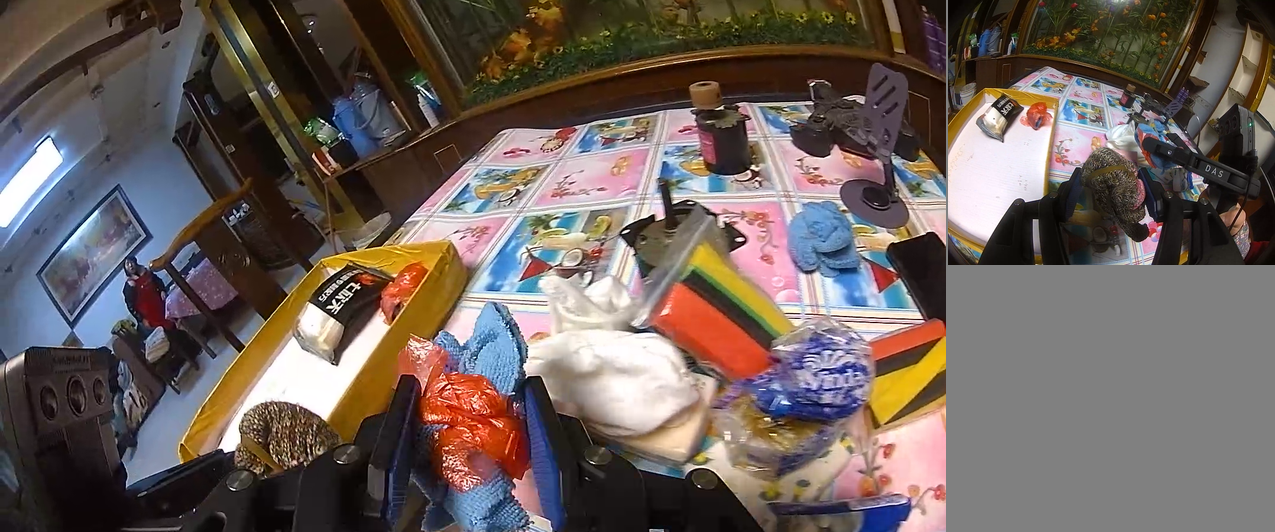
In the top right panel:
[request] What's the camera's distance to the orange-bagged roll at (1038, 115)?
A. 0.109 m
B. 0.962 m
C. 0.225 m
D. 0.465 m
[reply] C
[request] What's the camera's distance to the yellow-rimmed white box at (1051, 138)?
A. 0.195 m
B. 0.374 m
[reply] A
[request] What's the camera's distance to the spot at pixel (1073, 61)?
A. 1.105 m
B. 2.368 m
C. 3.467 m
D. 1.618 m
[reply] A
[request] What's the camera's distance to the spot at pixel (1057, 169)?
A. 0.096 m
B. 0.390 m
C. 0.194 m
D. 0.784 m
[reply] C
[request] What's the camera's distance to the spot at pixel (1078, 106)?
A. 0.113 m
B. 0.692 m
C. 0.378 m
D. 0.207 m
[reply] C
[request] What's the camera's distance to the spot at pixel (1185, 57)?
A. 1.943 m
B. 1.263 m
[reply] B
